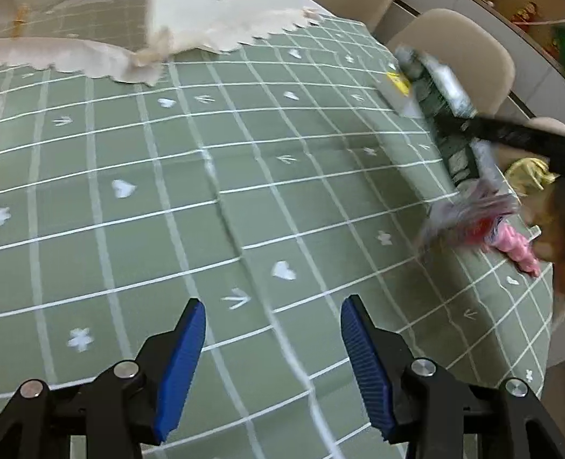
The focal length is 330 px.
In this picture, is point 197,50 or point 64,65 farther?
point 197,50

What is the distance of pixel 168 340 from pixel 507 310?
1.048 ft

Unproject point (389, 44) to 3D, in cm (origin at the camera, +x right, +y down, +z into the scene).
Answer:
(35.7, -60.7, 93.0)

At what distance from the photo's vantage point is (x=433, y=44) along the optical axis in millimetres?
833

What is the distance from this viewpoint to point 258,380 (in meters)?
0.174

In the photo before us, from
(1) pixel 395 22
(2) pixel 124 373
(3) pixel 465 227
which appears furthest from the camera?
(1) pixel 395 22

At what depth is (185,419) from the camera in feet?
0.490

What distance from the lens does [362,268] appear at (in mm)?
242

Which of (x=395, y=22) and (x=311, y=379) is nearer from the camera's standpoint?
(x=311, y=379)

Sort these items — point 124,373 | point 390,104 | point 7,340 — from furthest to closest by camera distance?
point 390,104
point 7,340
point 124,373

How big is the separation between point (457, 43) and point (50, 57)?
102.1 cm

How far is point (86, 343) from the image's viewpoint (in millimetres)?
154

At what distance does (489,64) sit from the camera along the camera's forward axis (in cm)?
74.3

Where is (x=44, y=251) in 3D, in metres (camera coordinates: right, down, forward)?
(-0.152, 0.015, 0.171)

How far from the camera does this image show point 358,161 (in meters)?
0.310

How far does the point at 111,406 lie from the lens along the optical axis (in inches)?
2.35

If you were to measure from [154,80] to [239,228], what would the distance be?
0.184 metres

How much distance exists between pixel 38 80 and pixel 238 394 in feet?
1.116

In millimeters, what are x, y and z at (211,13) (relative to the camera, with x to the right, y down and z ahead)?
(-84, -262, 332)

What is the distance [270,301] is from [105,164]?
0.158 meters

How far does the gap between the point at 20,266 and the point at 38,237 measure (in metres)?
0.024

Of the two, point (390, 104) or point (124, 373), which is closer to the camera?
point (124, 373)

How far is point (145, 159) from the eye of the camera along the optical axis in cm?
23.4
